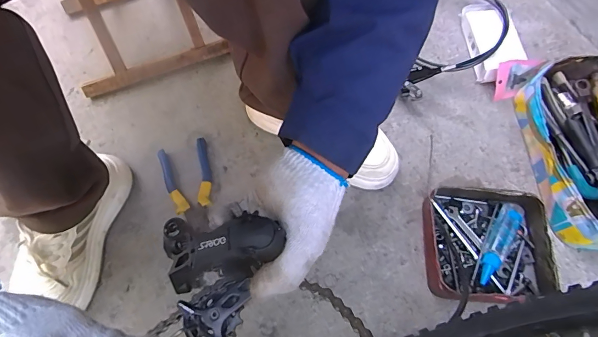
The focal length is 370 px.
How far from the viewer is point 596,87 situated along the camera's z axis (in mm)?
615

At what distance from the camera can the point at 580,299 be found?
36.9cm

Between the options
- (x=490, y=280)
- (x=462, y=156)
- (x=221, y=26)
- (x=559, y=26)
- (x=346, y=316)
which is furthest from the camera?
(x=559, y=26)

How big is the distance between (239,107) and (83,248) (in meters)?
0.336

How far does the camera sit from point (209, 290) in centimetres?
33.1

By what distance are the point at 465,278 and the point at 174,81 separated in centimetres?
60.1

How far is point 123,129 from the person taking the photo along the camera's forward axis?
0.647 metres

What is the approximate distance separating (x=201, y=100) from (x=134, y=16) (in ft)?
0.864

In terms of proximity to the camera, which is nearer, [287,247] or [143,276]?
[287,247]

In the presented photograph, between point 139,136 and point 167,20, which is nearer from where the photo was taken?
point 139,136

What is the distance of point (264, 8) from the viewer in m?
0.276

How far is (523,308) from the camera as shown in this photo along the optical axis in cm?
41.0

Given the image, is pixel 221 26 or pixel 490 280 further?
pixel 490 280

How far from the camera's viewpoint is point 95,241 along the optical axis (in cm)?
54.9

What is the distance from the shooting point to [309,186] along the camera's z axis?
30.0 cm

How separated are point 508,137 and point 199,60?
0.568 metres

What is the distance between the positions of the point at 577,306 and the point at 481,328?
99 millimetres

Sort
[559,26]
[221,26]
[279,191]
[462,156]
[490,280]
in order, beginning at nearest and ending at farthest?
1. [279,191]
2. [221,26]
3. [490,280]
4. [462,156]
5. [559,26]

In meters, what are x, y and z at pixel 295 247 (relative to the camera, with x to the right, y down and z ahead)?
(-0.003, 0.063, 0.289)

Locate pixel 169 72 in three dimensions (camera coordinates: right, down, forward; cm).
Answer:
(-25.1, -18.5, 70.1)

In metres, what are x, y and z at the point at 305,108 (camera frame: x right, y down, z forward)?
(0.005, -0.052, 0.315)

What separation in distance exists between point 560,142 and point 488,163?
0.354 ft

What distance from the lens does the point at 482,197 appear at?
56.4 cm
